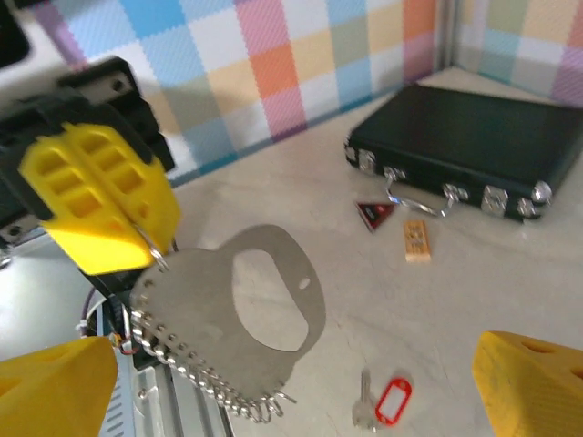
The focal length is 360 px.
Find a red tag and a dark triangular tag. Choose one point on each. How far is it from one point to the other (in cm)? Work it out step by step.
Red tag: at (395, 396), depth ≈ 34.7 cm
Dark triangular tag: at (373, 213), depth ≈ 52.4 cm
Offset in the image plane ≈ 18.3 cm
Depth offset = 52.4 - 34.7 = 17.7 cm
Total distance = √(offset in the image plane² + depth offset²) = √(18.3² + 17.7²) = 25.5 cm
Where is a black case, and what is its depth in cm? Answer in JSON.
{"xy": [498, 155], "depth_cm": 46.8}
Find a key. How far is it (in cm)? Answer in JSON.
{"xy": [363, 410], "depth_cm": 34.5}
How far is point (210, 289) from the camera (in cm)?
16.2
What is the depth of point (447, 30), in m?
0.807
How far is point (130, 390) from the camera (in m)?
0.414
